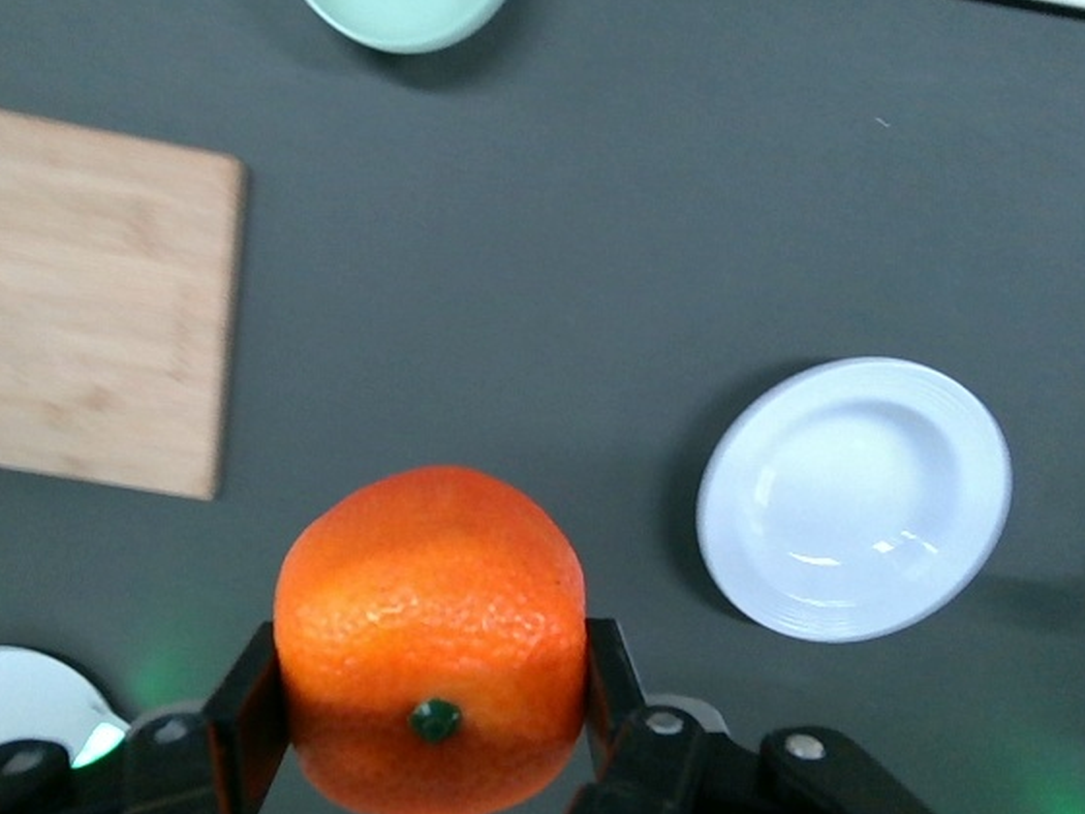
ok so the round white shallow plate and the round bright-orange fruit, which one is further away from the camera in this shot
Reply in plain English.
That would be the round white shallow plate.

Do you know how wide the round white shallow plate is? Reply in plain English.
Looks like 22.0 cm.

